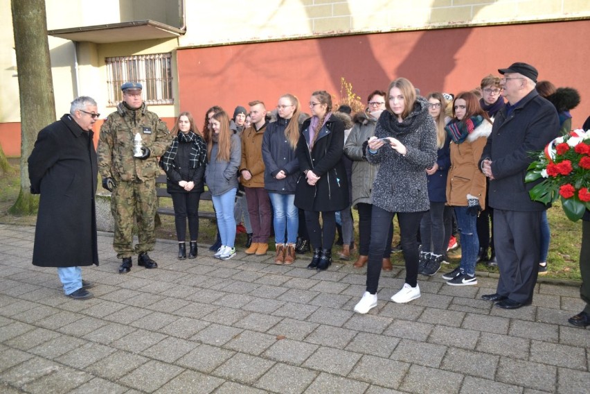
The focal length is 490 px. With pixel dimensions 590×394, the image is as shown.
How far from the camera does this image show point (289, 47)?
1375 centimetres

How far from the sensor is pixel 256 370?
348cm

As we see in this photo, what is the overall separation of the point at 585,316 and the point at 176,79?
1409 centimetres

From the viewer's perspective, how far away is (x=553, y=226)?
7.22 meters

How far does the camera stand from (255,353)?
3.74 meters

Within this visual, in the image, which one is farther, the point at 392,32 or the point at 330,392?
the point at 392,32

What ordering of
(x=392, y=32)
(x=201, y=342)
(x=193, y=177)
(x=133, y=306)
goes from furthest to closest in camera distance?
(x=392, y=32) → (x=193, y=177) → (x=133, y=306) → (x=201, y=342)

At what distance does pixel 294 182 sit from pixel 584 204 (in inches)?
129

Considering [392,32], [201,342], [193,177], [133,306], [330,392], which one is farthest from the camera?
[392,32]

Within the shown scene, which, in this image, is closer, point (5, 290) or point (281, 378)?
point (281, 378)

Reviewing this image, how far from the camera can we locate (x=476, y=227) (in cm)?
524

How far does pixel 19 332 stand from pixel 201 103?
11860 millimetres

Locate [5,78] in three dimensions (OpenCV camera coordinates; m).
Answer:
(-10.51, -4.32, 17.86)

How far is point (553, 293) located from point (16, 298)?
547 centimetres

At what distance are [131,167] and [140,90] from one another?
92 cm

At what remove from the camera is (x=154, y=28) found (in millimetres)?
14383

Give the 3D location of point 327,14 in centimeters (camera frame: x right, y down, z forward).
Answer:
(86, -488, 1314)

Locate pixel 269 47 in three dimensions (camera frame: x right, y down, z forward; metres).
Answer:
(-0.74, -4.25, 13.98)

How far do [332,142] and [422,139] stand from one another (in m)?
1.50

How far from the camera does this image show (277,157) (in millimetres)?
6215

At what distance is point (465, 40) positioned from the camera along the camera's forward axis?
39.0ft

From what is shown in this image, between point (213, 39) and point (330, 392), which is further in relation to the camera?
point (213, 39)

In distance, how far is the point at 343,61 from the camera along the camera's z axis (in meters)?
13.2
